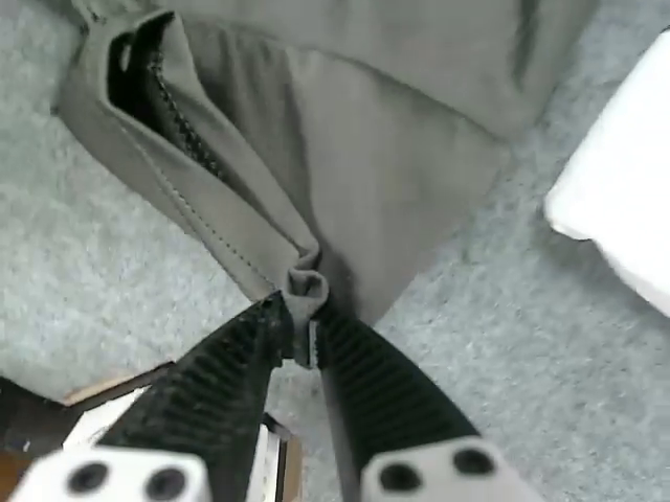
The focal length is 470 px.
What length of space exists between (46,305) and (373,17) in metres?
0.18

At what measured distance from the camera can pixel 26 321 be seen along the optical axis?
213 mm

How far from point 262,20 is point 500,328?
16.7 cm

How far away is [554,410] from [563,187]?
0.12m

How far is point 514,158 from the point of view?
0.19 meters

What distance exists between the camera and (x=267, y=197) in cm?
18.2

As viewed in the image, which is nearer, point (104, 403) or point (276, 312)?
point (276, 312)

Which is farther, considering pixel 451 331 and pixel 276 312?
pixel 451 331

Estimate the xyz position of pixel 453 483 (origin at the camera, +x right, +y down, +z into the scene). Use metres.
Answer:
(0.019, 0.036, 0.072)

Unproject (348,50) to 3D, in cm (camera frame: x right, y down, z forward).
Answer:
(0.7, -7.0, 17.3)

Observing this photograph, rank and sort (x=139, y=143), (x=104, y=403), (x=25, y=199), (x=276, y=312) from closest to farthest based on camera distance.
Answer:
(x=276, y=312) → (x=139, y=143) → (x=25, y=199) → (x=104, y=403)

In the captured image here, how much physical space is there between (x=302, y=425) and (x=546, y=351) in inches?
4.86

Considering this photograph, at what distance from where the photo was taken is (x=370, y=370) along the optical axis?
10.5cm

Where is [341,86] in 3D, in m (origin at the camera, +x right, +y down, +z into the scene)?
(0.005, -0.059, 0.176)

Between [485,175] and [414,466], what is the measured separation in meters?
0.14

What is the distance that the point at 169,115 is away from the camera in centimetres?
17.2

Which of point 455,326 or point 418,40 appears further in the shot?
point 455,326

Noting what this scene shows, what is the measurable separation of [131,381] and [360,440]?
0.17 metres

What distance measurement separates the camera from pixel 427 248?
0.20 meters

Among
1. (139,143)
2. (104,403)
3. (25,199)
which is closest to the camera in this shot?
(139,143)

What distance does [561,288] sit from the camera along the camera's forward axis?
0.22 m

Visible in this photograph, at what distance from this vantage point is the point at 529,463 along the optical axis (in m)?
0.25

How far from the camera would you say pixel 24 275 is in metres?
0.21
